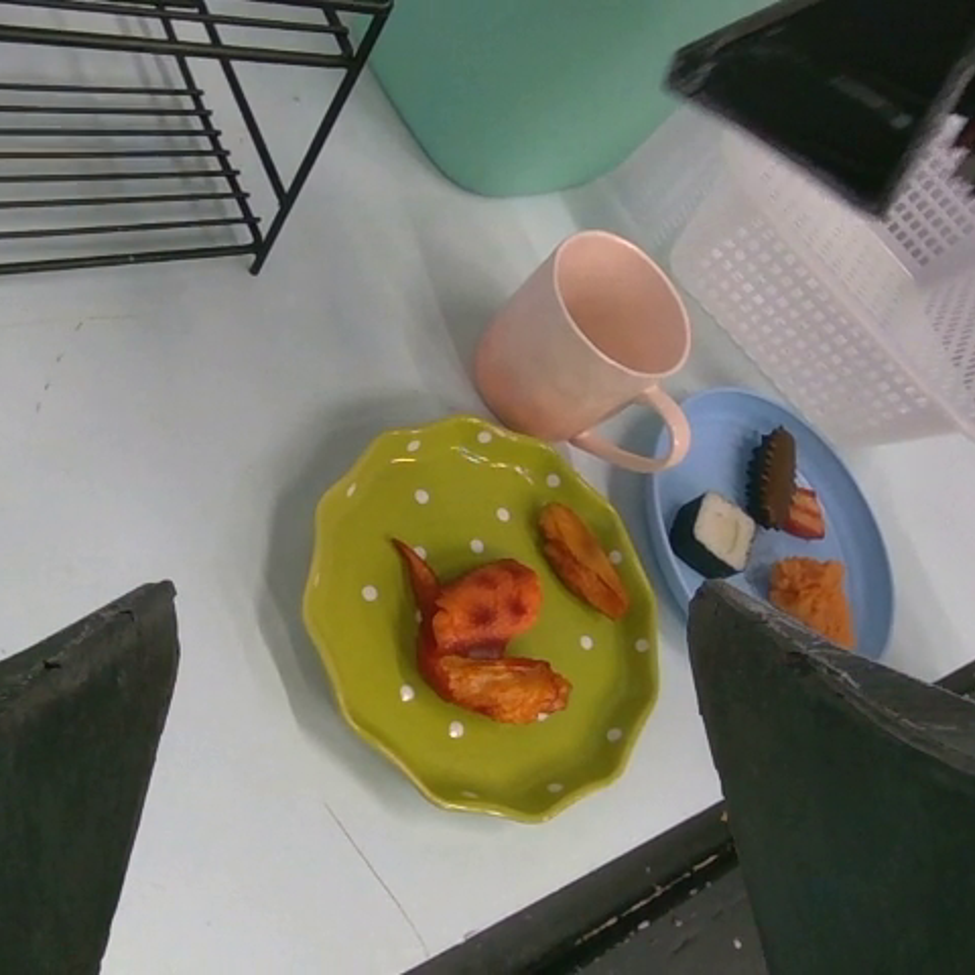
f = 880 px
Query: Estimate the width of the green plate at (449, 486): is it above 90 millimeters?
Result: Yes.
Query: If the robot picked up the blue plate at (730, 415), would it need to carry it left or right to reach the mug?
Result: left
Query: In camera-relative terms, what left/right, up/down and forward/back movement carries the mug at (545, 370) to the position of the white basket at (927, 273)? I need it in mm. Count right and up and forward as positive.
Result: [386, 135, 336]
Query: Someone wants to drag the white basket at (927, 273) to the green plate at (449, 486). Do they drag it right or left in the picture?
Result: left
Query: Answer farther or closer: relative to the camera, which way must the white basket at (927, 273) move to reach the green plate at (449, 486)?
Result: closer
